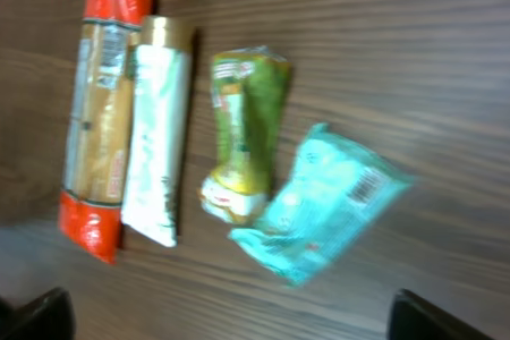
Query: To end up at the pale green wipes pack @ (x=343, y=186), should the packet @ (x=251, y=71) be nudged left or right?
Result: right
Query: For moving the pale green wipes pack @ (x=343, y=186) to the packet @ (x=251, y=71), state the direction in the image: up or down.
Result: up
